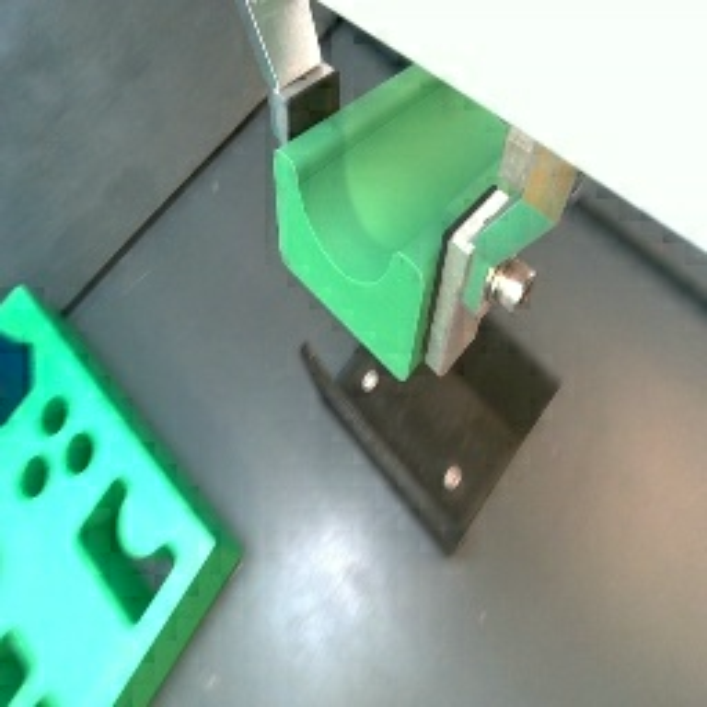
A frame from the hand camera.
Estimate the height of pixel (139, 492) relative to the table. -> approx. 5.0 centimetres
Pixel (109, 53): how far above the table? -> approx. 7.7 centimetres
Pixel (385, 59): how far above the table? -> approx. 0.0 centimetres
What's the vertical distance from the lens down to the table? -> approx. 30.3 centimetres
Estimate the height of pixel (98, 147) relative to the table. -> approx. 5.0 centimetres
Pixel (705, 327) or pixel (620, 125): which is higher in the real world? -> pixel (620, 125)
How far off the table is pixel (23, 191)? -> approx. 5.9 centimetres
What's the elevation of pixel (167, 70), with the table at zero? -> approx. 5.4 centimetres
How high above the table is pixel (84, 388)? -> approx. 5.0 centimetres
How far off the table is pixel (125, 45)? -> approx. 7.5 centimetres
